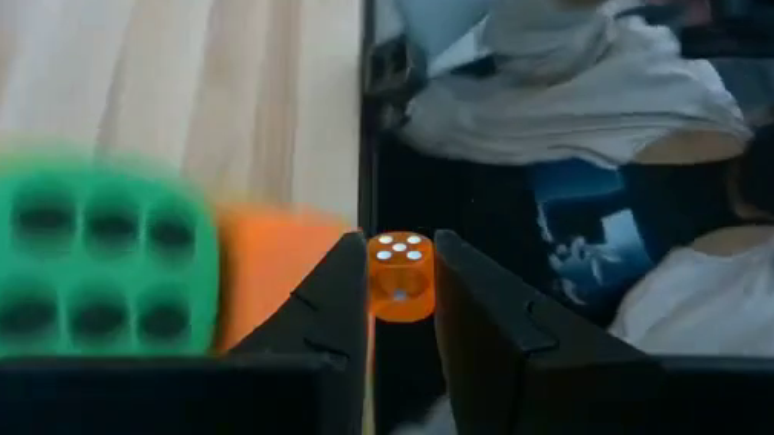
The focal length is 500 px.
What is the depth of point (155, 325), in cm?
15.8
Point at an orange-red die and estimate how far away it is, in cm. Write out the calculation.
Location: (400, 250)
Endpoints: (399, 231), (402, 322)
Size in the image = √((402 − 399)² + (322 − 231)²) = 91 px
Physical size ≈ 1.8 cm
Depth = focal length × physical size ÷ size in the image = 500 × 1.8 ÷ 91 = 9.9 cm
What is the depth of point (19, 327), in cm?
13.8
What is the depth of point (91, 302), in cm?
15.0
